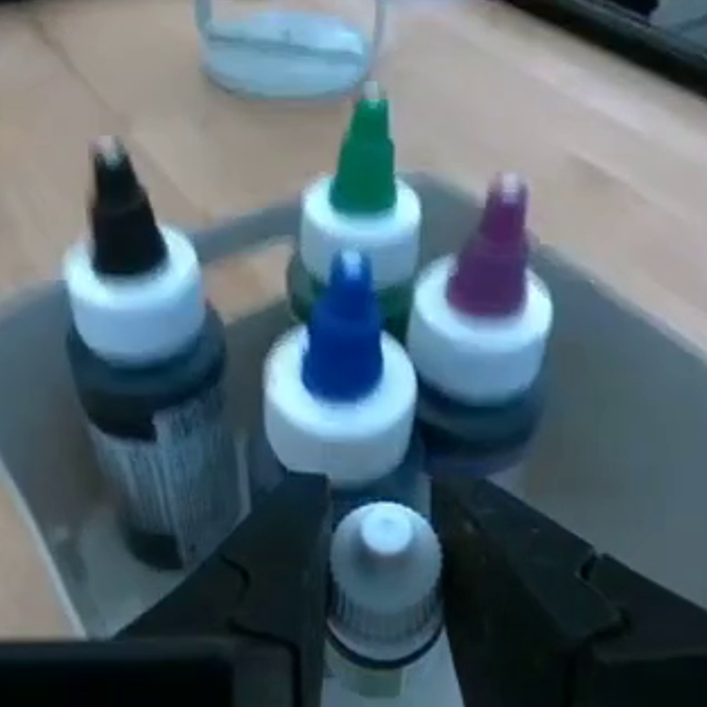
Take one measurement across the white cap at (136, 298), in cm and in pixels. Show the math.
Physical size ~ 2.6 cm
Edges: (73, 310), (202, 287)
Size in pixels = sqrt((202 - 73)**2 + (310 - 287)**2) = 131 px
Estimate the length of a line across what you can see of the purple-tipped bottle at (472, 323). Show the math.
Physical size ~ 2.6 cm
Edges: (411, 316), (548, 333)
Size in pixels = sqrt((548 - 411)**2 + (333 - 316)**2) = 138 px
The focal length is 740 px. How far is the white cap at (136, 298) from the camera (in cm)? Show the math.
Depth = focal length * physical size / size in pixels = 740 * 2.6 / 131 = 14.7 cm
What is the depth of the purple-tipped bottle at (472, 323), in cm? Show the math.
Depth = focal length * physical size / size in pixels = 740 * 2.6 / 138 = 13.9 cm
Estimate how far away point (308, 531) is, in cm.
8.1
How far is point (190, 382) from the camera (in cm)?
15.7
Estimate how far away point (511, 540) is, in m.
0.079
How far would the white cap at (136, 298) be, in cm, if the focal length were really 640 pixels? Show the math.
Depth = focal length * physical size / size in pixels = 640 * 2.6 / 131 = 12.7 cm
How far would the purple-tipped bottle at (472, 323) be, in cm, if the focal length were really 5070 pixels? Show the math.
Depth = focal length * physical size / size in pixels = 5070 * 2.6 / 138 = 95.5 cm
